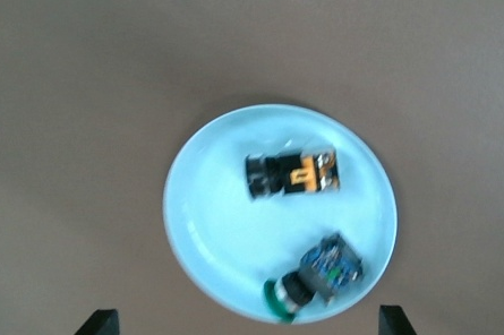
the white plate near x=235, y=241 along-axis offset from the fingertips: 20.8 cm
lateral correction for the white plate: 2.8 cm left
